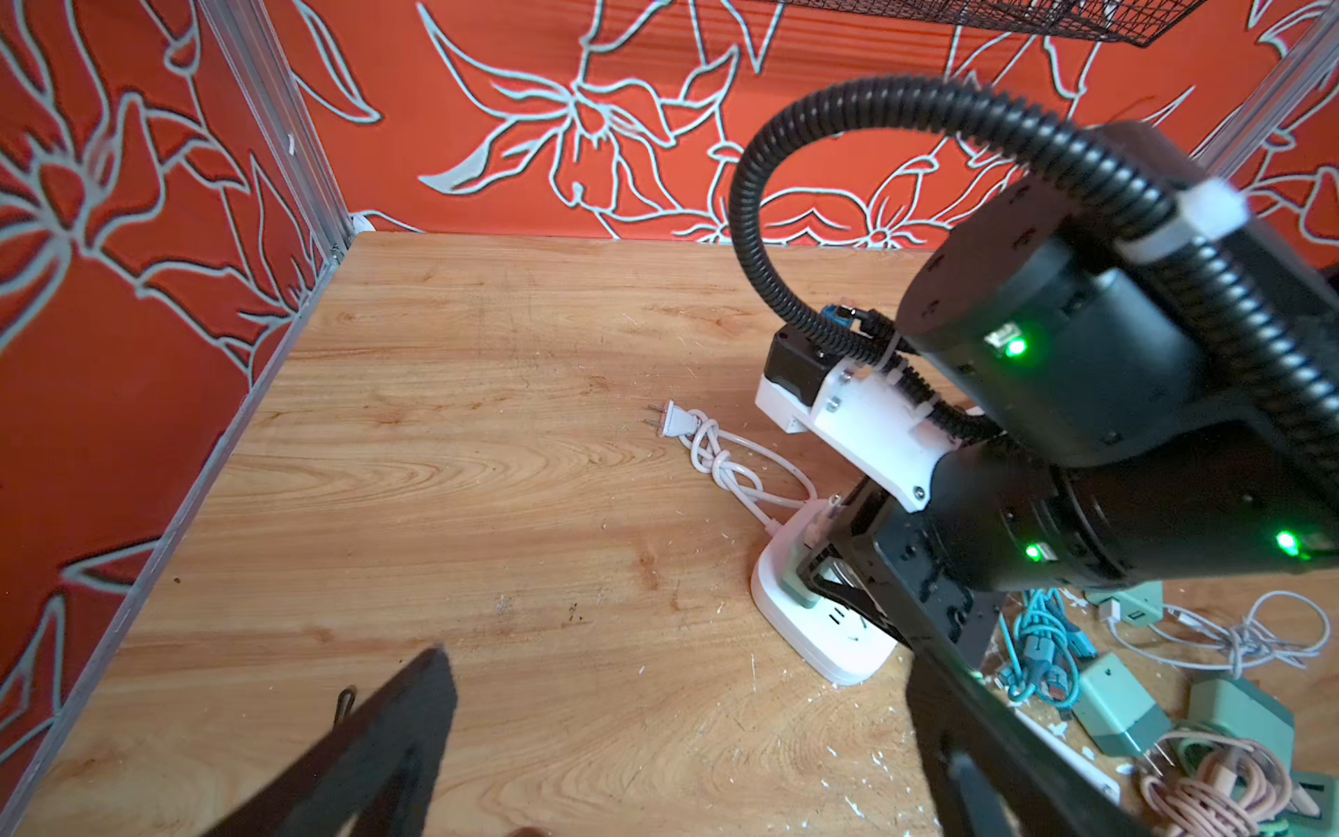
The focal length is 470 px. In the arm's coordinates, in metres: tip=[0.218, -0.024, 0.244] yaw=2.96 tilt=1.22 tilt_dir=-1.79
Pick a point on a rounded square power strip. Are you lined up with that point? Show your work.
Rounded square power strip: at (839, 643)
Going straight down, the gripper lands at: (637, 801)
Error right in the image ~ 0.126 m
Error up in the image ~ 0.071 m
Image right, in the arm's axes = (cos(yaw), sin(yaw)) = (cos(2.96), sin(2.96)) = (-0.984, 0.181)
Image up, in the arm's axes = (-sin(yaw), cos(yaw)) = (-0.181, -0.984)
Move = error right * image right + error up * image up = 0.126 * (-0.984, 0.181) + 0.071 * (-0.181, -0.984) = (-0.137, -0.047) m
New position = tip + move = (0.218, -0.024) + (-0.137, -0.047) = (0.081, -0.071) m
Distance to move = sqrt((-0.137)**2 + (-0.047)**2) = 0.145 m
Lined up (within 0.02 m)? 0.145 >= 0.02, so no
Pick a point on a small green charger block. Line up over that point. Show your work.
Small green charger block: at (1118, 713)
Going straight down, the gripper lands at: (637, 801)
Error right in the image ~ 0.299 m
Error up in the image ~ 0.036 m
Image right, in the arm's axes = (cos(yaw), sin(yaw)) = (cos(2.96), sin(2.96)) = (-0.984, 0.181)
Image up, in the arm's axes = (-sin(yaw), cos(yaw)) = (-0.181, -0.984)
Move = error right * image right + error up * image up = 0.299 * (-0.984, 0.181) + 0.036 * (-0.181, -0.984) = (-0.301, 0.019) m
New position = tip + move = (0.218, -0.024) + (-0.301, 0.019) = (-0.083, -0.005) m
Distance to move = sqrt((-0.301)**2 + 0.019**2) = 0.302 m
Lined up before moving (within 0.02 m)? 0.302 >= 0.02, so no
